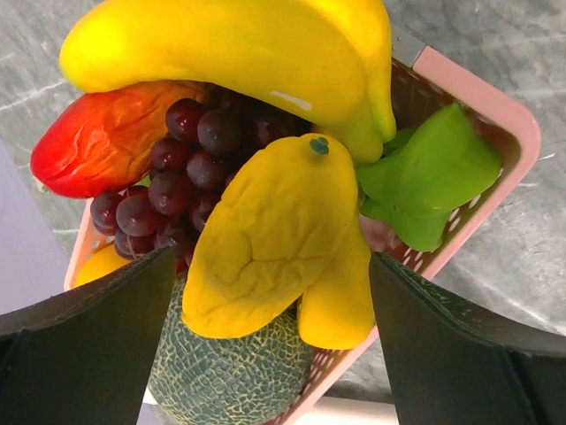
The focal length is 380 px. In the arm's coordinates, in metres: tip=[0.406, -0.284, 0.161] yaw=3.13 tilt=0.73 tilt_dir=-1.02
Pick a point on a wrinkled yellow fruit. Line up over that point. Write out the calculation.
Wrinkled yellow fruit: pixel (276, 230)
Where the gripper would land: (271, 259)
Gap right in the picture ≈ 0.008 m
Gap up in the picture ≈ 0.016 m
Picture right, in the arm's axes = (cos(yaw), sin(yaw)) = (cos(3.13), sin(3.13)) = (-1.000, 0.012)
Picture up, in the arm's axes = (-sin(yaw), cos(yaw)) = (-0.012, -1.000)
Move = gap right · picture right + gap up · picture up = 0.008 · (-1.000, 0.012) + 0.016 · (-0.012, -1.000) = (-0.008, -0.016) m
New position = tip + move = (0.406, -0.284) + (-0.008, -0.016) = (0.398, -0.300) m
Distance to move = √((-0.008)² + (-0.016)²) = 0.018 m
Lined up before moving (within 0.02 m)? 0.018 < 0.02, so yes
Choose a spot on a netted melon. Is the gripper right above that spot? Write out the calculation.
Netted melon: pixel (231, 372)
Where the gripper would land: (271, 259)
Gap right in the picture ≈ -0.043 m
Gap up in the picture ≈ -0.091 m
Picture right, in the arm's axes = (cos(yaw), sin(yaw)) = (cos(3.13), sin(3.13)) = (-1.000, 0.012)
Picture up, in the arm's axes = (-sin(yaw), cos(yaw)) = (-0.012, -1.000)
Move = gap right · picture right + gap up · picture up = -0.043 · (-1.000, 0.012) + (-0.091) · (-0.012, -1.000) = (0.044, 0.090) m
New position = tip + move = (0.406, -0.284) + (0.044, 0.090) = (0.450, -0.194) m
Distance to move = √(0.044² + 0.090²) = 0.100 m
Lined up (within 0.02 m)? 0.100 ≥ 0.02, so no
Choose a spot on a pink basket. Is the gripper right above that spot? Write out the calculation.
Pink basket: pixel (487, 119)
Where the gripper would land: (271, 259)
Gap right in the picture ≈ 0.069 m
Gap up in the picture ≈ 0.053 m
Picture right, in the arm's axes = (cos(yaw), sin(yaw)) = (cos(3.13), sin(3.13)) = (-1.000, 0.012)
Picture up, in the arm's axes = (-sin(yaw), cos(yaw)) = (-0.012, -1.000)
Move = gap right · picture right + gap up · picture up = 0.069 · (-1.000, 0.012) + 0.053 · (-0.012, -1.000) = (-0.070, -0.052) m
New position = tip + move = (0.406, -0.284) + (-0.070, -0.052) = (0.336, -0.336) m
Distance to move = √((-0.070)² + (-0.052)²) = 0.087 m
Lined up (within 0.02 m)? 0.087 ≥ 0.02, so no
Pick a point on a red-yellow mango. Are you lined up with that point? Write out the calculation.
Red-yellow mango: pixel (103, 138)
Where the gripper would land: (271, 259)
Gap right in the picture ≈ -0.106 m
Gap up in the picture ≈ 0.041 m
Picture right, in the arm's axes = (cos(yaw), sin(yaw)) = (cos(3.13), sin(3.13)) = (-1.000, 0.012)
Picture up, in the arm's axes = (-sin(yaw), cos(yaw)) = (-0.012, -1.000)
Move = gap right · picture right + gap up · picture up = -0.106 · (-1.000, 0.012) + 0.041 · (-0.012, -1.000) = (0.106, -0.042) m
New position = tip + move = (0.406, -0.284) + (0.106, -0.042) = (0.512, -0.326) m
Distance to move = √(0.106² + (-0.042)²) = 0.114 m
Lined up (within 0.02 m)? 0.114 ≥ 0.02, so no
